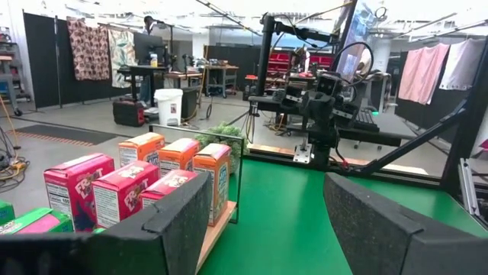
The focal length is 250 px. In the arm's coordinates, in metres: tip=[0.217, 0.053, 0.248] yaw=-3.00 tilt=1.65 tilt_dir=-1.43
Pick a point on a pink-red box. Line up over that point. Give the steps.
Pink-red box: pixel (162, 187)
Going straight down, the gripper lands: below the image
Gap right in the image: about -0.099 m
Gap up in the image: about 0.153 m
Image right, in the arm's axes = (cos(yaw), sin(yaw)) = (cos(-3.00), sin(-3.00)) = (-0.990, -0.141)
Image up, in the arm's axes = (-sin(yaw), cos(yaw)) = (0.141, -0.990)
Move = gap right * image right + gap up * image up = -0.099 * (-0.990, -0.141) + 0.153 * (0.141, -0.990) = (0.120, -0.138) m
Target = tip + move = (0.217, 0.053) + (0.120, -0.138) = (0.337, -0.085) m
Distance to move = sqrt(0.120^2 + (-0.138)^2) = 0.183 m
Lined up to begin with (within 0.02 m)? 0.183 >= 0.02, so no
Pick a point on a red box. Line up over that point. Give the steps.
Red box: pixel (119, 186)
Going straight down, the gripper lands: below the image
Gap right in the image: about -0.151 m
Gap up in the image: about 0.159 m
Image right, in the arm's axes = (cos(yaw), sin(yaw)) = (cos(-3.00), sin(-3.00)) = (-0.990, -0.141)
Image up, in the arm's axes = (-sin(yaw), cos(yaw)) = (0.141, -0.990)
Move = gap right * image right + gap up * image up = -0.151 * (-0.990, -0.141) + 0.159 * (0.141, -0.990) = (0.172, -0.136) m
Target = tip + move = (0.217, 0.053) + (0.172, -0.136) = (0.389, -0.083) m
Distance to move = sqrt(0.172^2 + (-0.136)^2) = 0.219 m
Lined up to begin with (within 0.02 m)? 0.219 >= 0.02, so no
